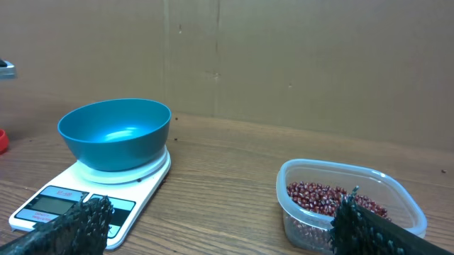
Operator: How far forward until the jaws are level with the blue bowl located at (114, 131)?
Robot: around 32.0 centimetres
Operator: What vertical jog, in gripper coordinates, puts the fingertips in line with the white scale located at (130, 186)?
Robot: 15.0 centimetres down
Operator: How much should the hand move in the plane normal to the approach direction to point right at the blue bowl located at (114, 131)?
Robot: 21.3 centimetres left, 11.9 centimetres down
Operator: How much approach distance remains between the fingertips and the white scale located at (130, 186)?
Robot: around 19.7 centimetres
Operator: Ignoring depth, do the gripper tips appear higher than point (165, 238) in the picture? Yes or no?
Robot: yes
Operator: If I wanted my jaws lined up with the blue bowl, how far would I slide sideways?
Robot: 21.3 centimetres left
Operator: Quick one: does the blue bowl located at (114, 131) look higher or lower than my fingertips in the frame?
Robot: higher
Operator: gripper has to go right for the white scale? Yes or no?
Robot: no
